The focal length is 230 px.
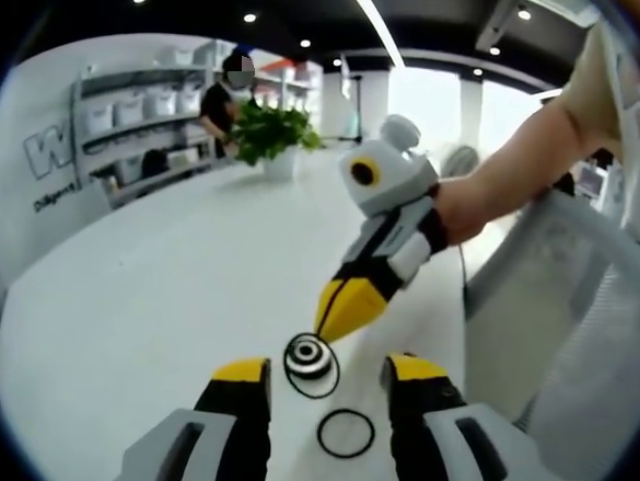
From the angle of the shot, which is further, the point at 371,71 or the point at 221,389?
the point at 371,71

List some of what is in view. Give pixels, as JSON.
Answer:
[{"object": "half-removed rubber ring", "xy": [314, 393]}]

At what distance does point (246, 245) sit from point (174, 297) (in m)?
0.164

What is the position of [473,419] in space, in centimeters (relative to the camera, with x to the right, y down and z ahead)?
(4.6, 5.2, 4.2)

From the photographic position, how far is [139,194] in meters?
1.814

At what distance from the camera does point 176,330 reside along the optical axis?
226 mm

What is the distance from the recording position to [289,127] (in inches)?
28.65

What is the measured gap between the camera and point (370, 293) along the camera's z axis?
141 mm

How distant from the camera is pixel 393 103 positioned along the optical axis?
418.2cm

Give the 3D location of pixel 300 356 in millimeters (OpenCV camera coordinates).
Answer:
(-17, 100, 184)

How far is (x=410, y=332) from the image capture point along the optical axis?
0.225 meters

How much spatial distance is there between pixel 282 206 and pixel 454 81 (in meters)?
5.237

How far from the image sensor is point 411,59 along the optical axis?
3.572 metres

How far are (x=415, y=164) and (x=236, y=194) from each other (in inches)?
25.72

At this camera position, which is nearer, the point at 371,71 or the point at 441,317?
the point at 441,317

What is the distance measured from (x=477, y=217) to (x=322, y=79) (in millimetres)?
5204

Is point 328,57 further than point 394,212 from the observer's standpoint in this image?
Yes

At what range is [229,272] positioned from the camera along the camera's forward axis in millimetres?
333
